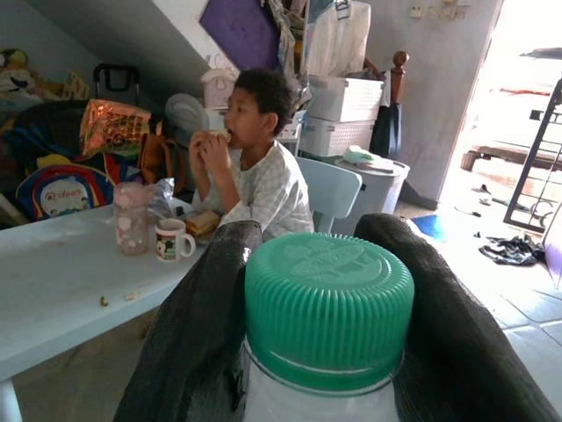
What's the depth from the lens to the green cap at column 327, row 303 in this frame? 6.0 centimetres
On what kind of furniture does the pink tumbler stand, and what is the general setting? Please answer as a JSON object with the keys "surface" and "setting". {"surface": "table", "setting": "room in a home"}
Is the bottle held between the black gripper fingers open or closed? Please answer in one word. Closed
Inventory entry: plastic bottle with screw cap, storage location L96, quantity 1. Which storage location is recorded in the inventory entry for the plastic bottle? Location L96
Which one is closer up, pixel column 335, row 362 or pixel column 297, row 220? pixel column 335, row 362
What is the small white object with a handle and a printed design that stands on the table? A mug
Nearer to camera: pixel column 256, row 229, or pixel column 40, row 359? pixel column 256, row 229
